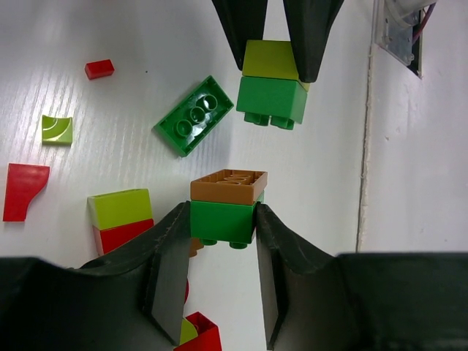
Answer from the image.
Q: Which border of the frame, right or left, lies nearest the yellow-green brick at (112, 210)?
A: left
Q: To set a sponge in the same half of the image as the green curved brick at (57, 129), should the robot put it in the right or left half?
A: left
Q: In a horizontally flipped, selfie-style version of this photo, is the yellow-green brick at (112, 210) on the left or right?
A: right
